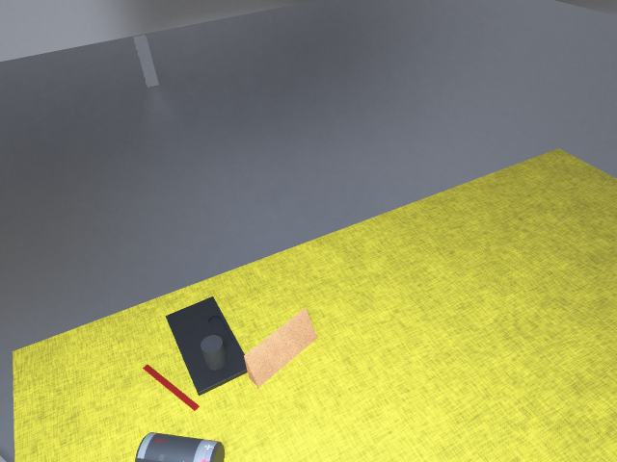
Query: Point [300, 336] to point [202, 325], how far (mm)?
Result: 207
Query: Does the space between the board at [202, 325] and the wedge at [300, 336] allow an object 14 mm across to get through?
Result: no
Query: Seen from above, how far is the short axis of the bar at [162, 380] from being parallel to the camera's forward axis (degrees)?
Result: 38
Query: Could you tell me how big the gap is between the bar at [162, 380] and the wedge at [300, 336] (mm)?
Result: 99
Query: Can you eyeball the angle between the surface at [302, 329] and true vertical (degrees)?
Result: 22
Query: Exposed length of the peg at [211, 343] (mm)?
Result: 53
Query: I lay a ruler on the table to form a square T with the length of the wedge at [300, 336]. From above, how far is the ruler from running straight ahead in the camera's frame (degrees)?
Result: 45
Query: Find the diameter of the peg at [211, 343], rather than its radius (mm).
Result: 40
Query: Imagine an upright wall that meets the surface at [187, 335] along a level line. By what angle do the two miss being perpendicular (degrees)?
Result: 0
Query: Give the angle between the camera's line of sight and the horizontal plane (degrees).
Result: 40
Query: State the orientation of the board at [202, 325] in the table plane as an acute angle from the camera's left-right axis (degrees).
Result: 61
